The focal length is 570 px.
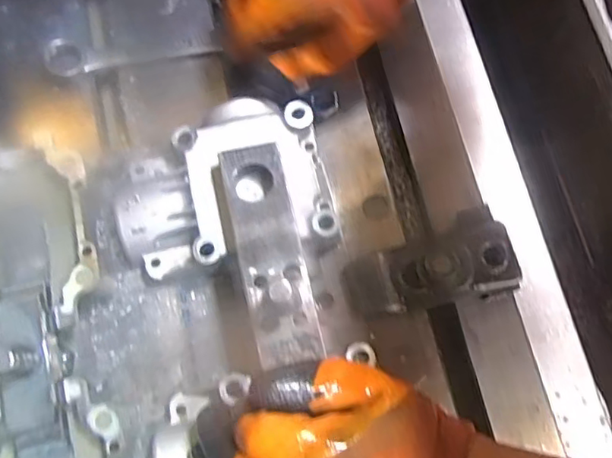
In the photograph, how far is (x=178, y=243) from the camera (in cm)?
39.5

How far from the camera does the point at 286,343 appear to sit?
0.334 metres

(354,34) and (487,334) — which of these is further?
(487,334)

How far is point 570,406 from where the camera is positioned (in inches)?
19.29

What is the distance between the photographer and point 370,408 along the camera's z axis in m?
0.298

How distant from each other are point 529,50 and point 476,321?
1.665 ft

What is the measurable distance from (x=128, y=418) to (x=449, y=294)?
0.771 feet

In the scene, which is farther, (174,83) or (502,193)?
(502,193)

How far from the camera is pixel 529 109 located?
792mm

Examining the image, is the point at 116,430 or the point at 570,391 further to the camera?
the point at 570,391

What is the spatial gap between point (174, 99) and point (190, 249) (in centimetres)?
15.0

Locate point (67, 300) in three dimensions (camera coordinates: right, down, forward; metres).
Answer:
(-0.151, 0.045, 0.360)

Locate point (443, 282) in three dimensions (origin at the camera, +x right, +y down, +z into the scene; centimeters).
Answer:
(9.7, 3.8, 40.4)

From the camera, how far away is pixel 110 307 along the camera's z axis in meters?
0.403

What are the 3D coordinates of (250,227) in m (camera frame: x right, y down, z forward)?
(-0.035, -0.001, 0.353)

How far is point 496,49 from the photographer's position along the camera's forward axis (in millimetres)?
788

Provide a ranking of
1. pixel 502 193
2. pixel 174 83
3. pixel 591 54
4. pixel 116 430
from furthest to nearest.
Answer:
pixel 591 54
pixel 502 193
pixel 174 83
pixel 116 430

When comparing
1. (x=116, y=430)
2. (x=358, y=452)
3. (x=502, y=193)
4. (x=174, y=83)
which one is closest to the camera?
(x=358, y=452)

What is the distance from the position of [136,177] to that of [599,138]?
2.069ft

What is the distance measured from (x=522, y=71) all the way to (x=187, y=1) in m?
0.499

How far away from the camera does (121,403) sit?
1.245ft

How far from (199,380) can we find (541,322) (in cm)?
30.9

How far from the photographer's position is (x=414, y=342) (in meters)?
0.417
